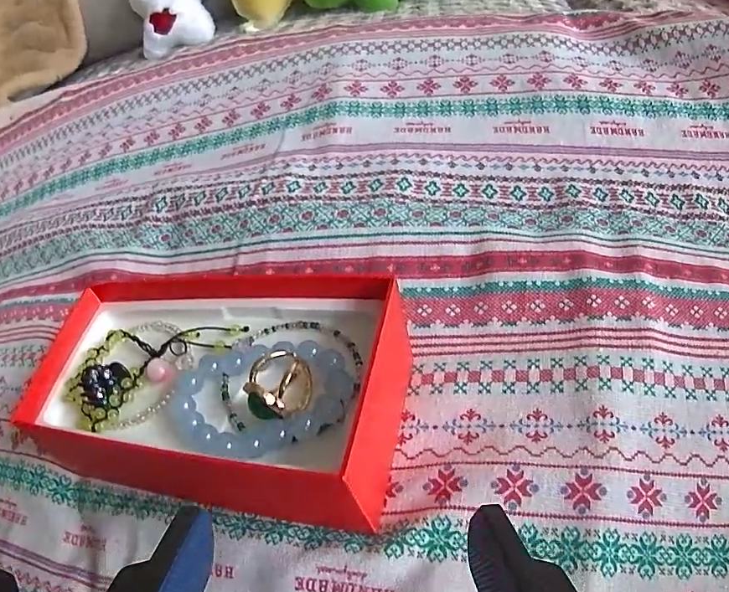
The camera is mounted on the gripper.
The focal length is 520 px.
> Find the depth of the spot at (542, 132). Reply in plain English.
Its depth is about 345 millimetres.
> how far between the spot at (292, 366) and the spot at (74, 555)
Reply in plain English.
Close to 161 millimetres.
> the spot at (540, 179) vs the spot at (35, 569), which is further away
Reply in plain English.
The spot at (540, 179) is more distant.
> What's the depth to the spot at (292, 366)? Reply in plain English.
200 millimetres.
